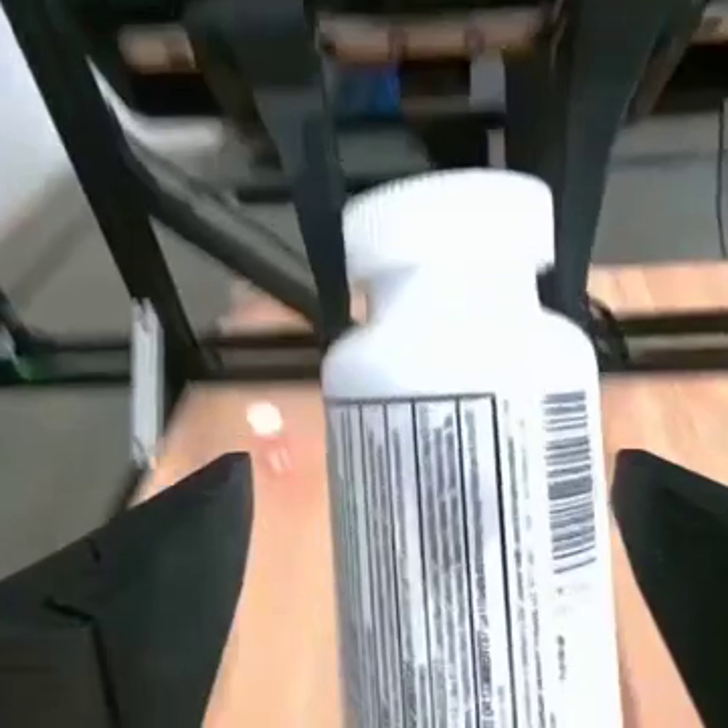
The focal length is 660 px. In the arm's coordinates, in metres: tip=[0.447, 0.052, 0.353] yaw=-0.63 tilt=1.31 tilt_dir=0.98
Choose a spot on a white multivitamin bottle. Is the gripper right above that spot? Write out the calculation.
White multivitamin bottle: pixel (460, 377)
Spot straight below the gripper: (449, 517)
Error right in the picture ≈ 0.004 m
Error up in the picture ≈ 0.015 m
Picture right, in the arm's axes = (cos(yaw), sin(yaw)) = (cos(-0.63), sin(-0.63)) = (0.808, -0.589)
Picture up, in the arm's axes = (-sin(yaw), cos(yaw)) = (0.589, 0.808)
Move = error right * picture right + error up * picture up = 0.004 * (0.808, -0.589) + 0.015 * (0.589, 0.808) = (0.012, 0.010) m
Target = tip + move = (0.447, 0.052) + (0.012, 0.010) = (0.459, 0.062) m
Length of the move = sqrt(0.012^2 + 0.010^2) = 0.016 m
Lined up (within 0.02 m)? 0.016 < 0.02, so yes
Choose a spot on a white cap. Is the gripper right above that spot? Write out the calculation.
White cap: pixel (464, 219)
Spot straight below the gripper: (449, 517)
Error right in the picture ≈ 0.008 m
Error up in the picture ≈ 0.039 m
Picture right, in the arm's axes = (cos(yaw), sin(yaw)) = (cos(-0.63), sin(-0.63)) = (0.808, -0.589)
Picture up, in the arm's axes = (-sin(yaw), cos(yaw)) = (0.589, 0.808)
Move = error right * picture right + error up * picture up = 0.008 * (0.808, -0.589) + 0.039 * (0.589, 0.808) = (0.029, 0.027) m
Target = tip + move = (0.447, 0.052) + (0.029, 0.027) = (0.476, 0.079) m
Length of the move = sqrt(0.029^2 + 0.027^2) = 0.040 m
Lined up (within 0.02 m)? 0.040 >= 0.02, so no
